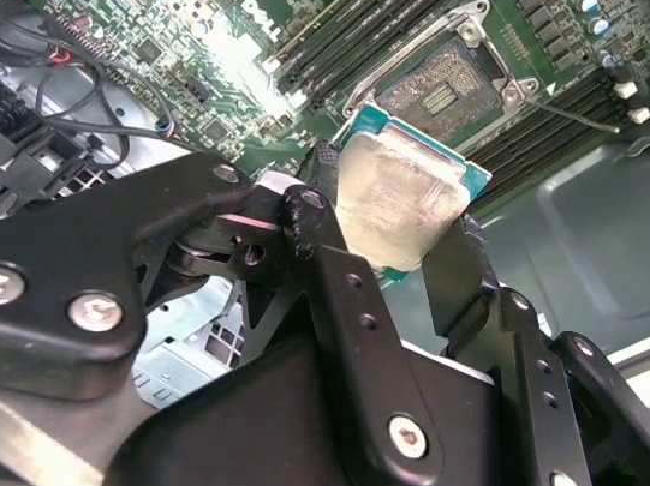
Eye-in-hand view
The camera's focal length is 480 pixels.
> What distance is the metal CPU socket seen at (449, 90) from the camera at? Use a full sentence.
The metal CPU socket seen at (449, 90) is at a depth of 0.284 metres.
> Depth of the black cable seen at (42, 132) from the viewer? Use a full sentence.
The distance between the camera and the black cable seen at (42, 132) comes out to 0.247 metres.
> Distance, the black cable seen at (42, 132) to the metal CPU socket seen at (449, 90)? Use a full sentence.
The 3D distance between the black cable seen at (42, 132) and the metal CPU socket seen at (449, 90) comes to 0.225 metres.
